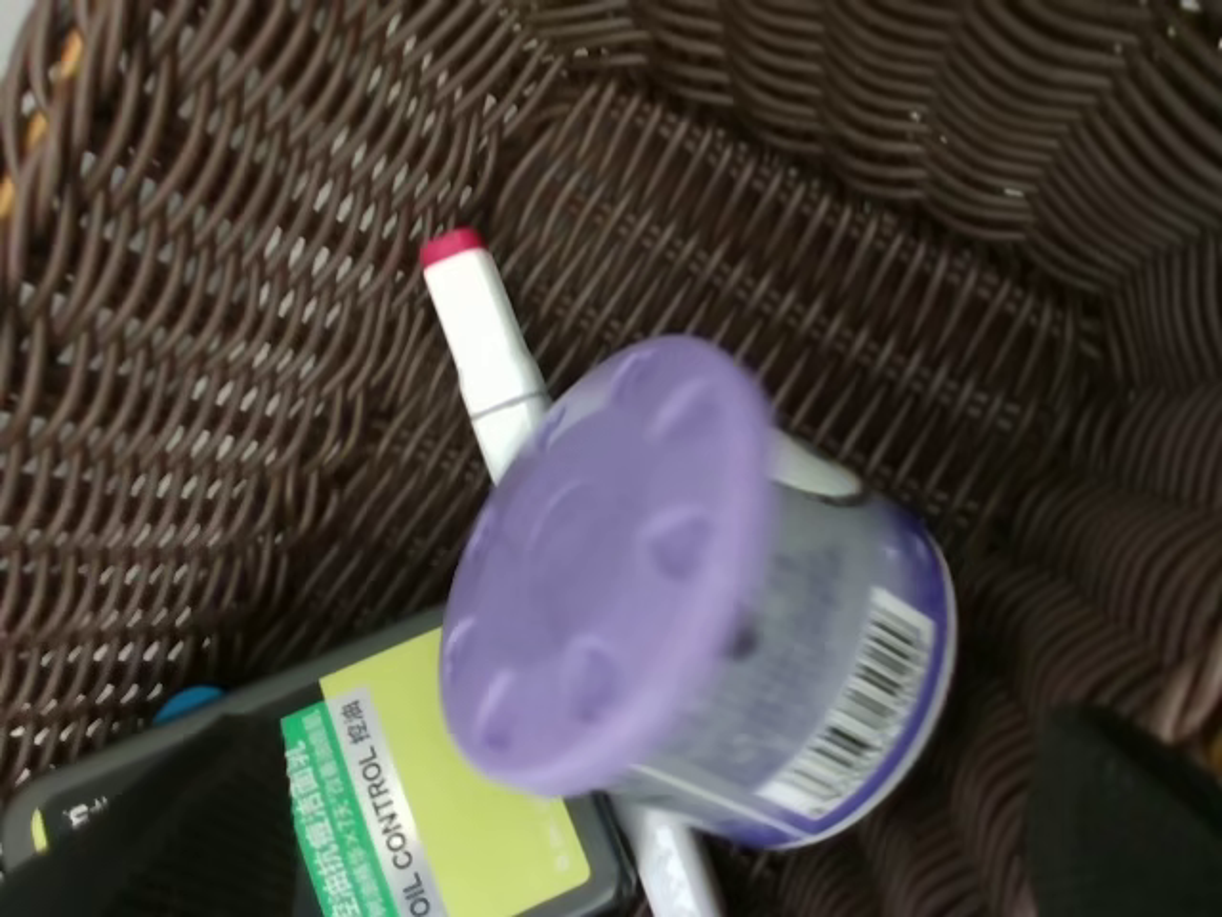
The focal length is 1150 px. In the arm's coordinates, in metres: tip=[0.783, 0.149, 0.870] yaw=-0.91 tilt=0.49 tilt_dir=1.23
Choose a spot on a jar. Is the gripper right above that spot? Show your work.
Jar: at (802, 669)
Spot straight below the gripper: (683, 717)
Gap right in the picture ~ 0.014 m
Gap up in the picture ~ 0.005 m
Picture right, in the arm's axes = (cos(yaw), sin(yaw)) = (cos(-0.91), sin(-0.91)) = (0.614, -0.790)
Picture up, in the arm's axes = (-sin(yaw), cos(yaw)) = (0.790, 0.614)
Move = gap right * picture right + gap up * picture up = 0.014 * (0.614, -0.790) + 0.005 * (0.790, 0.614) = (0.013, -0.008) m
New position = tip + move = (0.783, 0.149) + (0.013, -0.008) = (0.796, 0.141) m
Length of the move = sqrt(0.013**2 + (-0.008)**2) = 0.015 m
Lined up (within 0.02 m)? 0.015 < 0.02, so yes
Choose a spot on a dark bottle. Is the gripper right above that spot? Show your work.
Dark bottle: at (411, 805)
Spot straight below the gripper: (683, 717)
Gap right in the picture ~ -0.053 m
Gap up in the picture ~ -0.024 m
Picture right, in the arm's axes = (cos(yaw), sin(yaw)) = (cos(-0.91), sin(-0.91)) = (0.614, -0.790)
Picture up, in the arm's axes = (-sin(yaw), cos(yaw)) = (0.790, 0.614)
Move = gap right * picture right + gap up * picture up = -0.053 * (0.614, -0.790) + (-0.024) * (0.790, 0.614) = (-0.052, 0.027) m
New position = tip + move = (0.783, 0.149) + (-0.052, 0.027) = (0.731, 0.176) m
Length of the move = sqrt((-0.052)**2 + 0.027**2) = 0.059 m
Lined up (within 0.02 m)? 0.059 >= 0.02, so no
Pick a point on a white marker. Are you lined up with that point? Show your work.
White marker: at (487, 373)
Spot straight below the gripper: (683, 717)
Gap right in the picture ~ -0.052 m
Gap up in the picture ~ 0.048 m
Picture right, in the arm's axes = (cos(yaw), sin(yaw)) = (cos(-0.91), sin(-0.91)) = (0.614, -0.790)
Picture up, in the arm's axes = (-sin(yaw), cos(yaw)) = (0.790, 0.614)
Move = gap right * picture right + gap up * picture up = -0.052 * (0.614, -0.790) + 0.048 * (0.790, 0.614) = (0.006, 0.071) m
New position = tip + move = (0.783, 0.149) + (0.006, 0.071) = (0.789, 0.220) m
Length of the move = sqrt(0.006**2 + 0.071**2) = 0.071 m
Lined up (within 0.02 m)? 0.071 >= 0.02, so no
